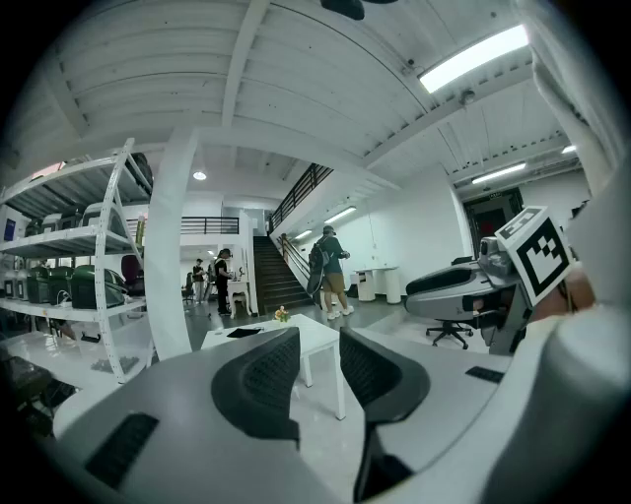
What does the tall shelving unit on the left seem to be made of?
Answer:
It seems to be made of white-painted metal.
depth of the spot seen at <243, 333>
Use a full sentence.
Answer:
The depth at the spot seen at <243, 333> is 91 cm.
Let me know the depth of the point at <341, 233>. Use a full sentence.
Answer:
The point at <341, 233> sits 443 cm from the camera.
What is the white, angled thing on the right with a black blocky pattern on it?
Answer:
It is a square visual marker, like the tags that cameras use for tracking.
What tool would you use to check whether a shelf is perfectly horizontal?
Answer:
A spirit level
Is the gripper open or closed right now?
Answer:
The gripper is open, with a clear gap between its two dark fingers.
